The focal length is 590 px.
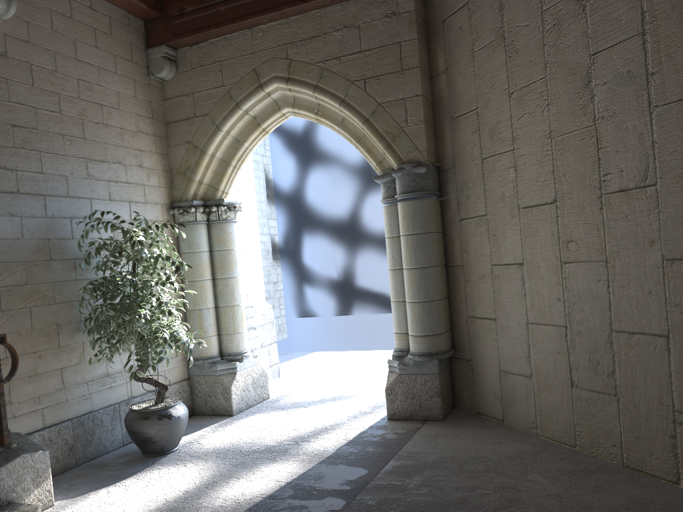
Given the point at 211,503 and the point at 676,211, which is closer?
the point at 676,211

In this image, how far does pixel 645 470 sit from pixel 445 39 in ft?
9.55

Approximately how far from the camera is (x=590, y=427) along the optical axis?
10.2 feet

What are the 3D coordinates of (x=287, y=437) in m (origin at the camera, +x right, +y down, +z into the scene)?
(-0.36, 1.03, 3.98)

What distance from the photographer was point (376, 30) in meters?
4.04

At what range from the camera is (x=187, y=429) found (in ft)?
14.4

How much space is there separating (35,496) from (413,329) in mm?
2434

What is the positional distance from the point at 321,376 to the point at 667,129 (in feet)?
13.6

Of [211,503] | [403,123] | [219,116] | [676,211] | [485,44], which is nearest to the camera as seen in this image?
[676,211]

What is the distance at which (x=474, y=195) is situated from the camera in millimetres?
3869

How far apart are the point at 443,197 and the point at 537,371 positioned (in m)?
1.41

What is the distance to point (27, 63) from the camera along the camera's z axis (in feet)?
11.9

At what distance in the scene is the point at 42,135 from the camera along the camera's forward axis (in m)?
3.69

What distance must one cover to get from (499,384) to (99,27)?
370 centimetres

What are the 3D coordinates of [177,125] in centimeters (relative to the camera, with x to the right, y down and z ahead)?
(-131, -127, 473)

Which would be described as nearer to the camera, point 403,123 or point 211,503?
point 211,503

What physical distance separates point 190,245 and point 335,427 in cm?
186

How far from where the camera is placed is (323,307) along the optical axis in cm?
1110

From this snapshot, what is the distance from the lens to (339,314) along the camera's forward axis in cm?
634

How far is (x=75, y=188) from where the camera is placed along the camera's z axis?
3.90 m

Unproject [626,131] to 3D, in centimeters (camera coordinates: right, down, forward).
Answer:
(132, -70, 273)

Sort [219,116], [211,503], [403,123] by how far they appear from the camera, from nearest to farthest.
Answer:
[211,503] < [403,123] < [219,116]
